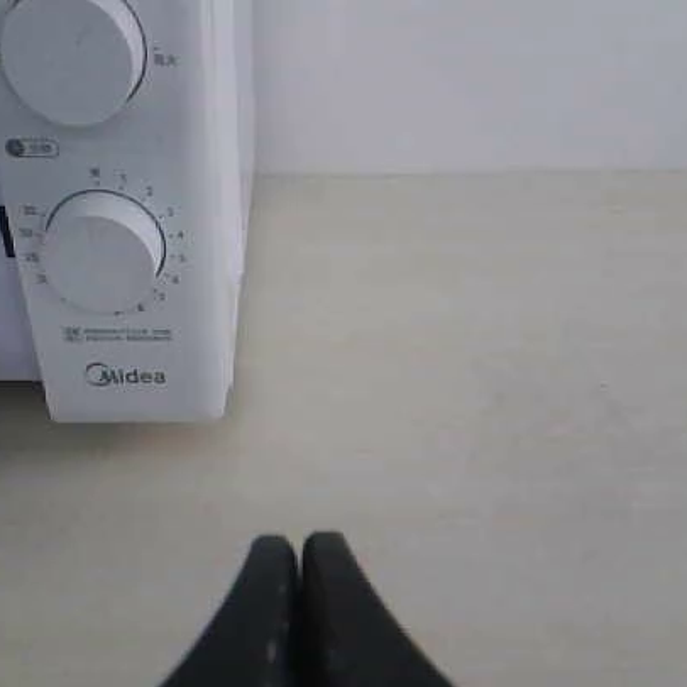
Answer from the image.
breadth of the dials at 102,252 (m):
0.044
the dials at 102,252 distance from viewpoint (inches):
12.6
